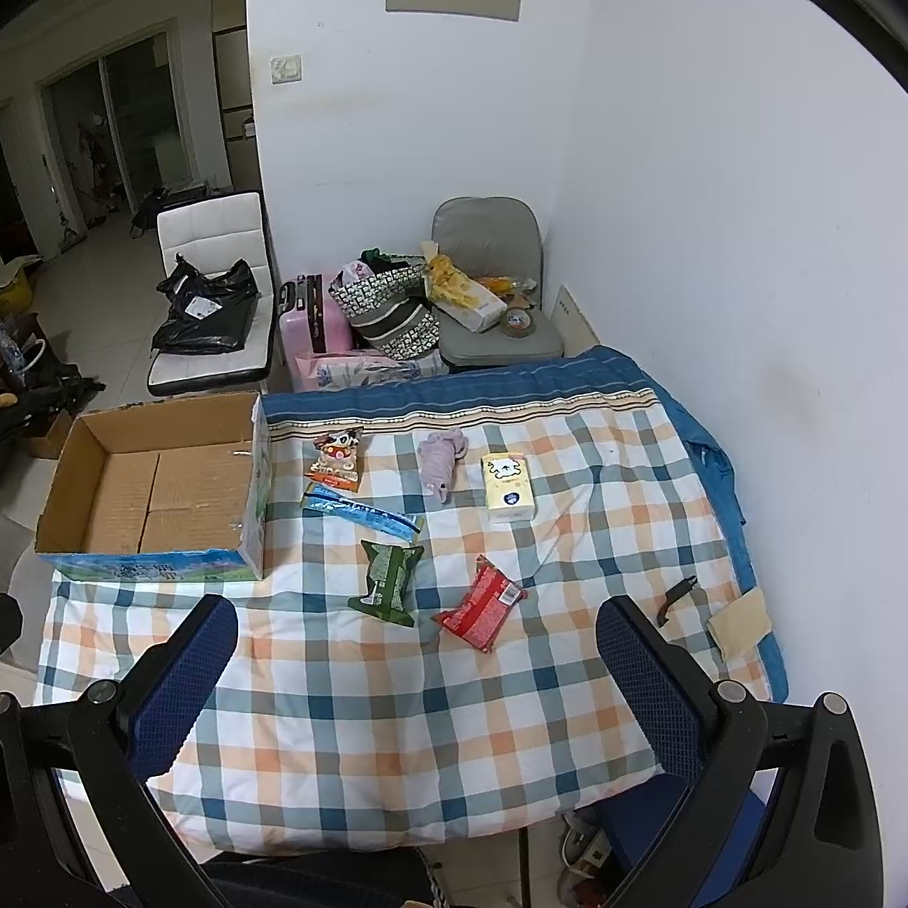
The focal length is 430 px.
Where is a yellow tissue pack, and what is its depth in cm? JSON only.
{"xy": [509, 486], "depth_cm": 59.4}
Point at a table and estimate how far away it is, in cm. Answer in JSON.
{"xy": [350, 734], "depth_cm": 44.0}
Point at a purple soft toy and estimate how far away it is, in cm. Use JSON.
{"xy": [441, 462], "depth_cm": 63.8}
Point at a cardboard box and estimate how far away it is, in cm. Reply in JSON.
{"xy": [155, 489], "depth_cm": 61.0}
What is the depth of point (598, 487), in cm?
63.1
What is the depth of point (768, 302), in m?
0.488
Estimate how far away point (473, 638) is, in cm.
50.7
